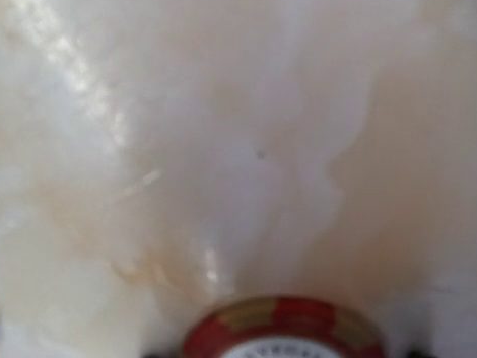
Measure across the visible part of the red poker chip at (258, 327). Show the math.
Real span ≈ 3.2 cm
Edges: (194, 327), (373, 327)
Span in the image = 373 − 194 = 179 px
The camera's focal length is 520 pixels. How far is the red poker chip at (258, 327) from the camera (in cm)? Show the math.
Distance from the camera = focal length × real span ÷ span in the image = 520 × 3.2 ÷ 179 = 9.3 cm
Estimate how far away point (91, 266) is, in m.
0.08
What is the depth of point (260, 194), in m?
0.08
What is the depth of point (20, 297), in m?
0.09
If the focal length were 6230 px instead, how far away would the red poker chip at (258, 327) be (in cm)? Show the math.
Distance from the camera = focal length × real span ÷ span in the image = 6230 × 3.2 ÷ 179 = 111.4 cm
